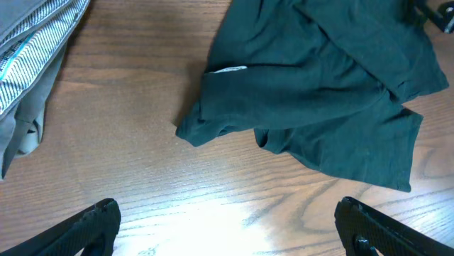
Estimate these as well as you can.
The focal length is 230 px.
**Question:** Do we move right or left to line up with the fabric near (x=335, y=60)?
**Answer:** Right.

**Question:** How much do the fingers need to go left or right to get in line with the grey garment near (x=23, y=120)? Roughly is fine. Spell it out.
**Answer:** Left by nineteen centimetres.

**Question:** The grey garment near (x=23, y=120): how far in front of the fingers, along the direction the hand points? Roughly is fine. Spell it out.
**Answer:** Twelve centimetres.

